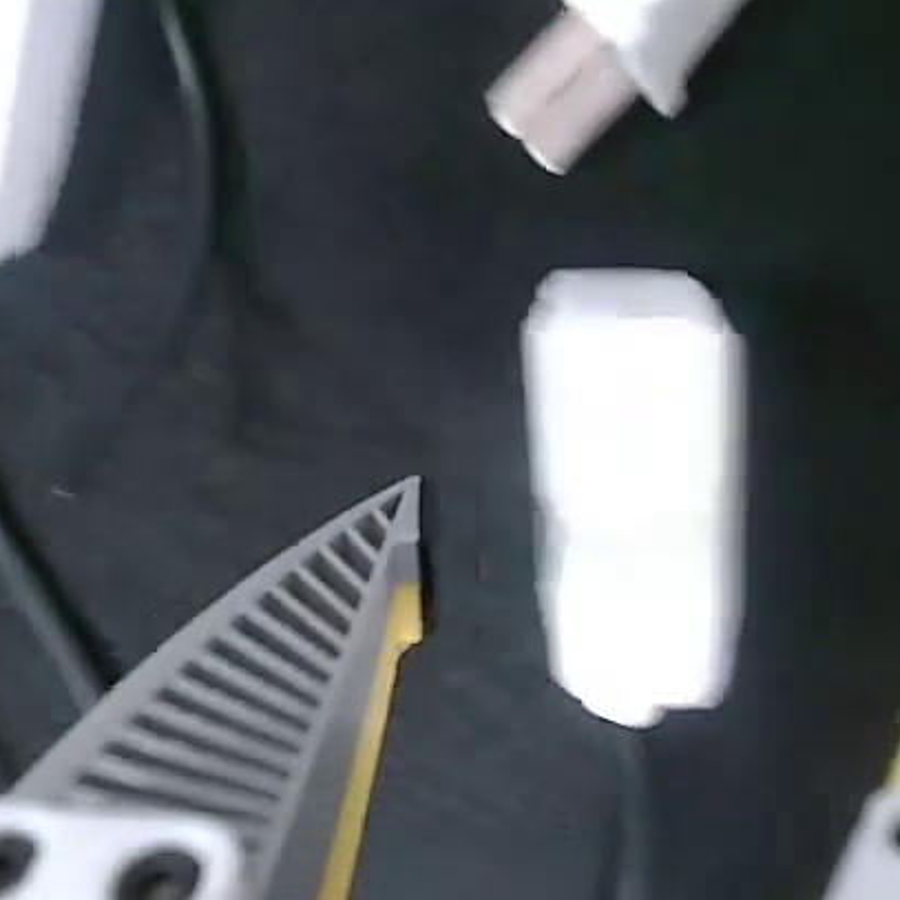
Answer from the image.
The estimated width of the white block is 31mm.
The vector from the two-prong plugs at (x=668, y=3) to the white block at (x=635, y=480) has a length of 66mm.
Taking its longest dimension, the white block measures about 71mm.
